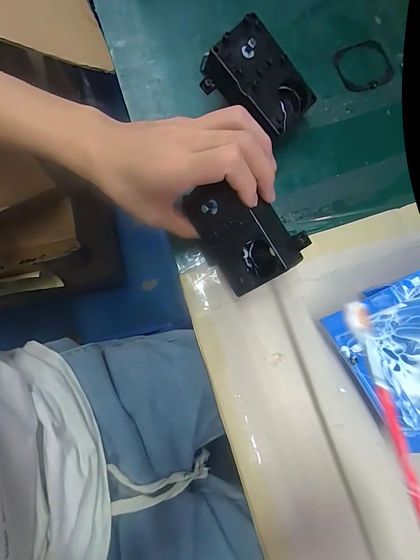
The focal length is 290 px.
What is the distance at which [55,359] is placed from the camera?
0.404 metres

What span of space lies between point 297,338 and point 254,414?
83 mm

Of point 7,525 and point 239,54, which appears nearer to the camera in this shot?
point 7,525

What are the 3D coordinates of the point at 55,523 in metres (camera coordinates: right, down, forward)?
(-0.173, 0.274, 0.324)

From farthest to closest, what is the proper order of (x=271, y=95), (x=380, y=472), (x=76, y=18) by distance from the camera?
(x=76, y=18) > (x=271, y=95) > (x=380, y=472)

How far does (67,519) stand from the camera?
0.333m

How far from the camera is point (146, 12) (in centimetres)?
36.5

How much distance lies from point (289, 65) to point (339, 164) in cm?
11.0

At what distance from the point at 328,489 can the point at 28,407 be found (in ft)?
1.060

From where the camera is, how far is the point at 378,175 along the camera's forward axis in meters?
0.314

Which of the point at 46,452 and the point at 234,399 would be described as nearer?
the point at 234,399

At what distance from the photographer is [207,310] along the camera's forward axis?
28.5 centimetres

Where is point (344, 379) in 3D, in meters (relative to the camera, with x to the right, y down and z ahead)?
(0.127, 0.095, 0.274)

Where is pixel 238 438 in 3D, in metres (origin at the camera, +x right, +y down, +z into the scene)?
(0.026, 0.146, 0.266)

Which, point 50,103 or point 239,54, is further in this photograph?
point 239,54

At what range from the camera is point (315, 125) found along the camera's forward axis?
0.326 meters

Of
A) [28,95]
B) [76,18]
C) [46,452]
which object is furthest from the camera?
[76,18]

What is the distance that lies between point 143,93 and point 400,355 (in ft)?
1.275

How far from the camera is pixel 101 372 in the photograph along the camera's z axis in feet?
1.315

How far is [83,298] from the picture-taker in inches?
40.35

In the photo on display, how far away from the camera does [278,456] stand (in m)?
0.261

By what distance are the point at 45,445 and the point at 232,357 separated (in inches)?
9.72
